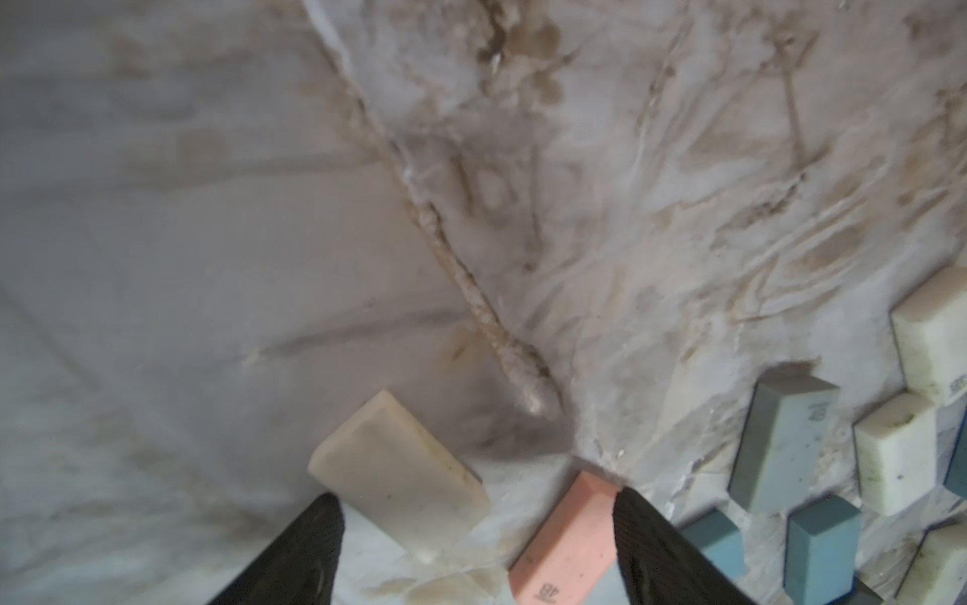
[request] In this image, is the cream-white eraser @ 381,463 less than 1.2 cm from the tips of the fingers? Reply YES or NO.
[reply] NO
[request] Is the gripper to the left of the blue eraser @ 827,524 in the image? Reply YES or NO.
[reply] YES
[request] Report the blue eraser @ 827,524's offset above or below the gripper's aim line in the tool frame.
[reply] 4.0 cm down
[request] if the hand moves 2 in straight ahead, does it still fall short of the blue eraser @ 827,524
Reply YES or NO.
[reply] NO
